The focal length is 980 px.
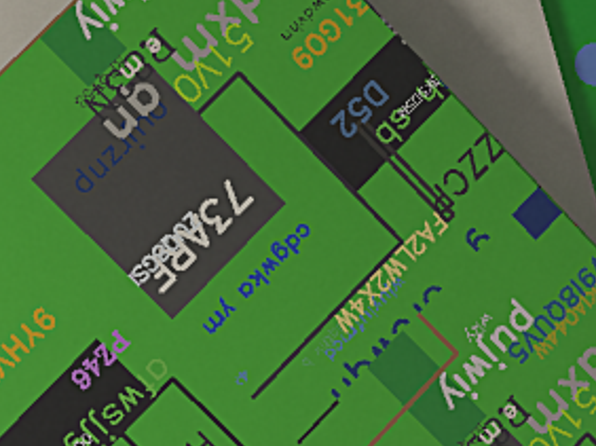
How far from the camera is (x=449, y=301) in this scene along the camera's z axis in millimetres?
231

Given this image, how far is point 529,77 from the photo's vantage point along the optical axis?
24.7 centimetres

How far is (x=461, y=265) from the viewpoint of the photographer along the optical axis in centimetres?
23.2

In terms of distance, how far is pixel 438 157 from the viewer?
0.231 m

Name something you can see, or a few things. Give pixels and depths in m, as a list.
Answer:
- book [286, 389]: 0.220 m

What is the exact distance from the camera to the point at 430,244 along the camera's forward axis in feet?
0.754

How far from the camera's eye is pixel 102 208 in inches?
8.29

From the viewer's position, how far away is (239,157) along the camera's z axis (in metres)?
0.219

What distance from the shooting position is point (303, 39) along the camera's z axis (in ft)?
0.732
